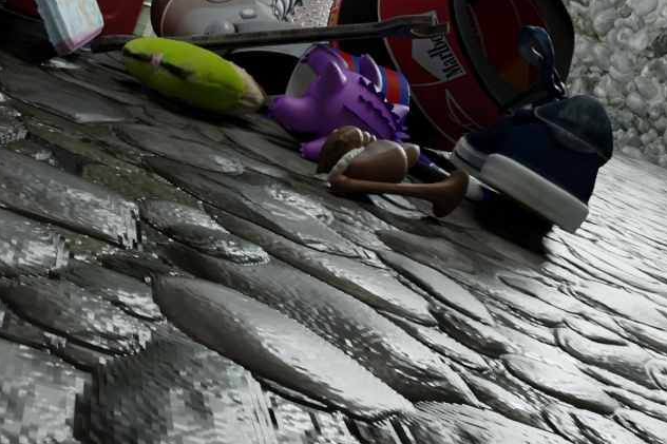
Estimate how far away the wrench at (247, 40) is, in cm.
73.8
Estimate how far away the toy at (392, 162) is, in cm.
63.1
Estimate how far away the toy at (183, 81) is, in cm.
71.7
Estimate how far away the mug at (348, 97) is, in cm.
79.8
